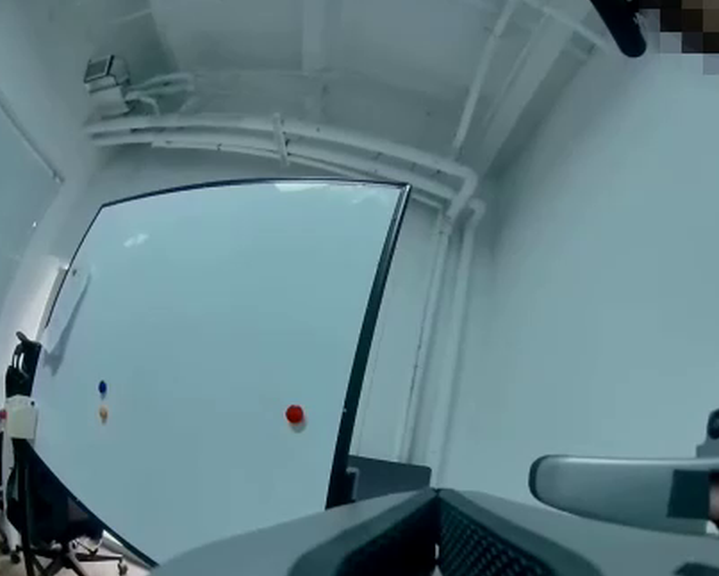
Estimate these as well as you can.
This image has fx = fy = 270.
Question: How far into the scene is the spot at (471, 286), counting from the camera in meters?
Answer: Around 1.76 m

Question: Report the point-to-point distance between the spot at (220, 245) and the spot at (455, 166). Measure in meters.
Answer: Around 1.52 m

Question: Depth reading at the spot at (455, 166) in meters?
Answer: Around 1.64 m

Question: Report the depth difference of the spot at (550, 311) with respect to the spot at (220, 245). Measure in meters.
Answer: Around 0.44 m

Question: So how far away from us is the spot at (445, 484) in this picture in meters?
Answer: Around 1.21 m

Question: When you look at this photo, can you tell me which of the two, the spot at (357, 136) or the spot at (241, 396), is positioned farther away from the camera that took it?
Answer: The spot at (357, 136)

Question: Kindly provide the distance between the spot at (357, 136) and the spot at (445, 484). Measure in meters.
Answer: Around 2.19 m

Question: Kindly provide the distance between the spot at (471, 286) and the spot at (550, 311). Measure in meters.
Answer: Around 0.73 m

